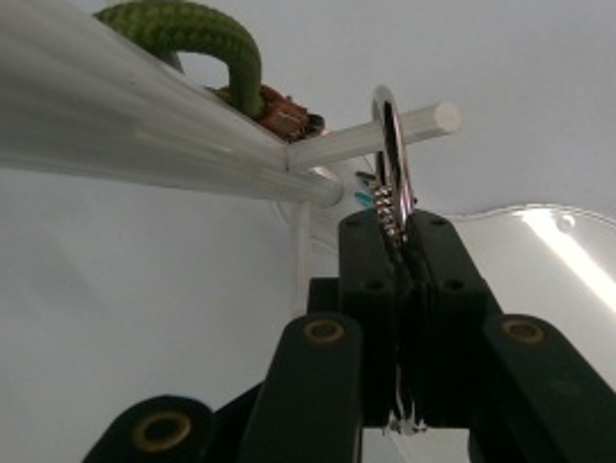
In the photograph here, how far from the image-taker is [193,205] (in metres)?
0.29

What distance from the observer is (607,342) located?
0.24 metres

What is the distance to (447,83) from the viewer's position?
10.25 inches

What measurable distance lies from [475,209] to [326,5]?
0.14 meters

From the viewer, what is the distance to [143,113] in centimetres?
6.5

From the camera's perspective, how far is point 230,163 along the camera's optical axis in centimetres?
9.9

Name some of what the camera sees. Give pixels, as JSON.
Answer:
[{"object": "silver ring", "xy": [392, 159]}]

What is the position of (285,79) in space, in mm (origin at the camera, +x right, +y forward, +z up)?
(-12, 279, 85)

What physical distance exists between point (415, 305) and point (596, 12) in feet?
0.79

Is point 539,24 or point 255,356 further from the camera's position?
point 255,356

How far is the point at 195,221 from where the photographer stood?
0.962ft

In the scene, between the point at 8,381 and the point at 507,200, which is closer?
the point at 507,200

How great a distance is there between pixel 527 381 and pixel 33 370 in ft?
1.09

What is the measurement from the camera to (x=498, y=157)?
256 mm

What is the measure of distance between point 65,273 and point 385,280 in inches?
11.00

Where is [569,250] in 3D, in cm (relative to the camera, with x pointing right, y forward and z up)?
(13.3, 24.3, -1.0)

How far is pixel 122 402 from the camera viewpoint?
0.31 metres

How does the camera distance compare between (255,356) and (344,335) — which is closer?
(344,335)
